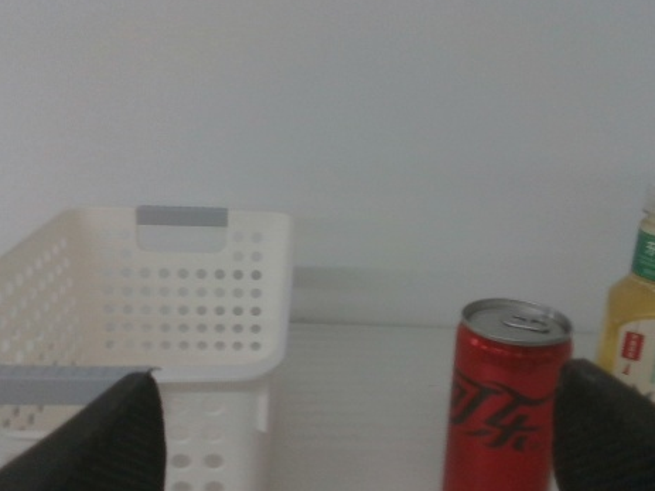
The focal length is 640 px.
camera depth of the point at <556, 347>: 29.8 cm
the dustbin at pixel <99, 348> depth: 53.1 cm
lens-to-can at pixel <507, 401> distance: 30.2 cm
measured distance the can at pixel <507, 401> to the dustbin at pixel <99, 348>: 35.5 cm
the point at <500, 183> z distance from camera: 59.4 cm
depth at the point at <64, 272>: 48.5 cm
the point at <160, 244> depth value: 51.6 cm
